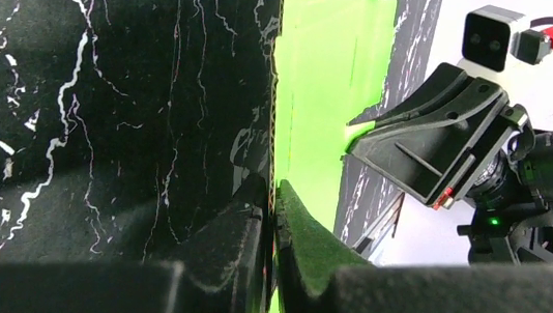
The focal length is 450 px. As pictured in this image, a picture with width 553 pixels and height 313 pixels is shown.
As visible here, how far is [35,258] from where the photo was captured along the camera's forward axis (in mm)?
150

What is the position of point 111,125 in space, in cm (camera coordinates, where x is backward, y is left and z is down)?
(-16.1, 6.0, -1.1)

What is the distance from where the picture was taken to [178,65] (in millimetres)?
184

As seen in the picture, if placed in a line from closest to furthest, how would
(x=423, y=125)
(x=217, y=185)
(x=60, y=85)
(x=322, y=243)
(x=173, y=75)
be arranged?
1. (x=322, y=243)
2. (x=60, y=85)
3. (x=173, y=75)
4. (x=217, y=185)
5. (x=423, y=125)

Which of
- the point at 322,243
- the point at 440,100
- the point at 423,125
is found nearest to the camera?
the point at 322,243

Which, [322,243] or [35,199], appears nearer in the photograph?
[322,243]

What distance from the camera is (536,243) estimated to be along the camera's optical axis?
1.334 ft

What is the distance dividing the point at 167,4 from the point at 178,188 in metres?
0.084

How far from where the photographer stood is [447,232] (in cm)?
79.3

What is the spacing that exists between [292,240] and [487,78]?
327 millimetres

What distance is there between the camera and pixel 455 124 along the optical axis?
12.70 inches

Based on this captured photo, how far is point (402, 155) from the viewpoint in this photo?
315 millimetres

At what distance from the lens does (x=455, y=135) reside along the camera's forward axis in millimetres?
325

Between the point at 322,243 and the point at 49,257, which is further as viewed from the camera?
the point at 49,257

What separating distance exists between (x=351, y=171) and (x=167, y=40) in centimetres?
32.7

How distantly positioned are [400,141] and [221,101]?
145 mm

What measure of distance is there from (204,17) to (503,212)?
0.340 meters

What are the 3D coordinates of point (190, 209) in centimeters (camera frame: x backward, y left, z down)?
(-22.3, 4.3, 2.6)

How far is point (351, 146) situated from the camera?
0.954 feet

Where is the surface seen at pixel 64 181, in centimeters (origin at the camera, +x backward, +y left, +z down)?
(-15.1, 7.1, 0.8)

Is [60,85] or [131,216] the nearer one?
[60,85]

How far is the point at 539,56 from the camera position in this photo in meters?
0.329

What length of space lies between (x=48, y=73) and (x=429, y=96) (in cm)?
27.2
